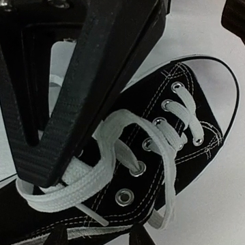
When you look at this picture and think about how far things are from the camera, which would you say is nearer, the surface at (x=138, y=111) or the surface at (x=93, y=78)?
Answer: The surface at (x=93, y=78), I think.
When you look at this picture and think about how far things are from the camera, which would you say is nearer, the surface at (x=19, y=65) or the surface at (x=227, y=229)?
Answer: The surface at (x=19, y=65), I think.
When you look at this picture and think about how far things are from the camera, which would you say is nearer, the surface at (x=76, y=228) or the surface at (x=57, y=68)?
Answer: The surface at (x=76, y=228), I think.
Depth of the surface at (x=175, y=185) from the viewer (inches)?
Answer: The surface at (x=175, y=185) sits about 6.2 in away.
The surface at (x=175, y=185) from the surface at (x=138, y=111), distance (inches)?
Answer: My estimate is 2.3 in.
